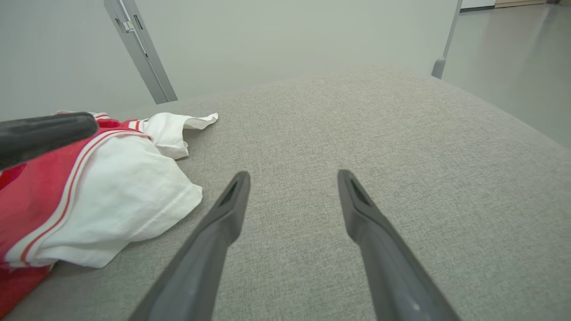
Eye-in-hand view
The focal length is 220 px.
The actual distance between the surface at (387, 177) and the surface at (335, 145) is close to 0.067 meters.
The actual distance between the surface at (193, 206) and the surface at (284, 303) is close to 0.110 meters.
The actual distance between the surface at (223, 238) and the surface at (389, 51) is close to 0.873 meters.
